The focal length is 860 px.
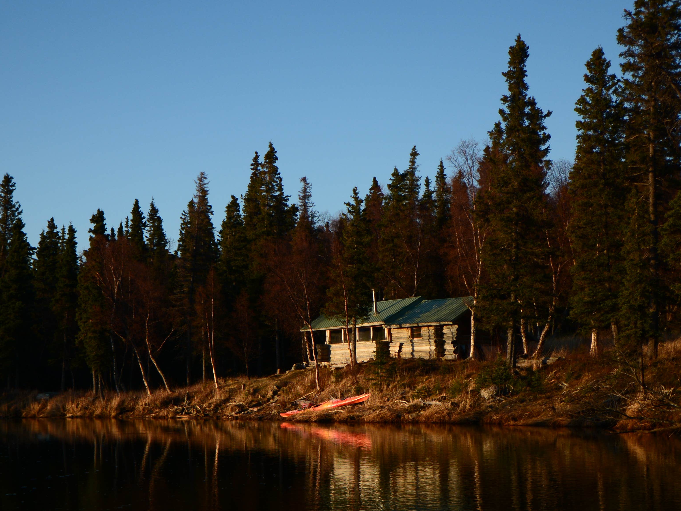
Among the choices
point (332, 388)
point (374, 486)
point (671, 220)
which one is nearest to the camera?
point (374, 486)

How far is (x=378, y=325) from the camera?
7017 centimetres

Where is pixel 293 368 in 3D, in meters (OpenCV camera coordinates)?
(-4.15, 10.05, 75.81)

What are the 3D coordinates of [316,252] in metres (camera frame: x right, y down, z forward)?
(-2.26, -0.20, 79.76)

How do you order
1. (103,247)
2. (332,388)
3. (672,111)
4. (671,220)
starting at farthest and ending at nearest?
(103,247), (332,388), (672,111), (671,220)

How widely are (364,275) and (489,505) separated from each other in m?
44.2

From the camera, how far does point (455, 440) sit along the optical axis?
1699 inches

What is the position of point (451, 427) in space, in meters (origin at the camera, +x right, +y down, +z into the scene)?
(6.57, 10.28, 50.96)

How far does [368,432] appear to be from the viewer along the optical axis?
165 ft

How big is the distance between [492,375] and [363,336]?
62.4ft

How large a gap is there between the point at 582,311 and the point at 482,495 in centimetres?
2661

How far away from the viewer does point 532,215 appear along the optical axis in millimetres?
55096

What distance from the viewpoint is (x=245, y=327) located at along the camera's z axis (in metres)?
76.4

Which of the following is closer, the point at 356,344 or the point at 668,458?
the point at 668,458

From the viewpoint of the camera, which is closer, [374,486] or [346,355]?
[374,486]

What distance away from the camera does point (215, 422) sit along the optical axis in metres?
63.5

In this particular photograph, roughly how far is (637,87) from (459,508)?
31030 millimetres

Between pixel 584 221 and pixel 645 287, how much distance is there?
8.58 meters

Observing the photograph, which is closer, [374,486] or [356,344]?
[374,486]

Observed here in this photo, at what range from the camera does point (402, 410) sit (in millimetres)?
56454

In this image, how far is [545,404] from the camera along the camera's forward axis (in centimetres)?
5067

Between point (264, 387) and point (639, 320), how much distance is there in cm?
3318

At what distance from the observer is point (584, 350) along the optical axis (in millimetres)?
57353
